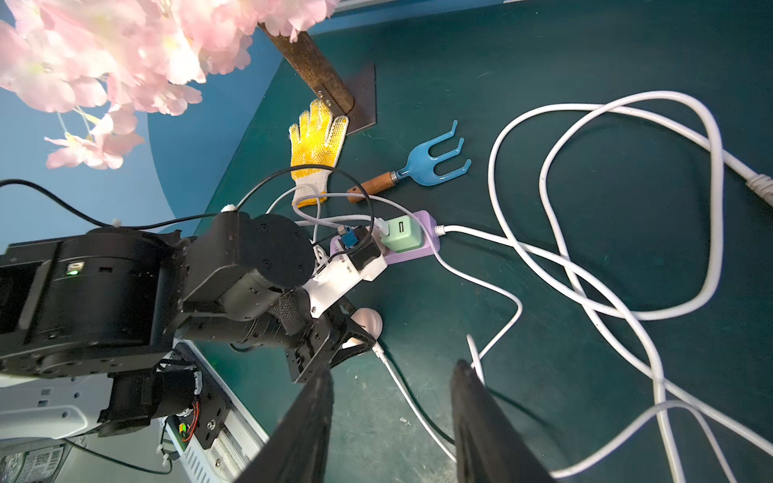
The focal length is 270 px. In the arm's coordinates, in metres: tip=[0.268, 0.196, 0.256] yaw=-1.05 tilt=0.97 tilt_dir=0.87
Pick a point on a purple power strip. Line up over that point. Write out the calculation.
Purple power strip: pixel (411, 254)
Going straight down, the gripper lands at: (488, 365)
Error right in the picture ≈ -0.076 m
Error up in the picture ≈ 0.122 m
Picture right, in the arm's axes = (cos(yaw), sin(yaw)) = (cos(-1.05), sin(-1.05)) = (0.498, -0.867)
Picture up, in the arm's axes = (-sin(yaw), cos(yaw)) = (0.867, 0.498)
Move = error right × picture right + error up × picture up = -0.076 × (0.498, -0.867) + 0.122 × (0.867, 0.498) = (0.068, 0.127) m
Target = tip + move = (0.268, 0.196) + (0.068, 0.127) = (0.336, 0.323) m
Distance to move = √(0.068² + 0.127²) = 0.144 m
Lined up to begin with (within 0.02 m)? 0.144 ≥ 0.02, so no
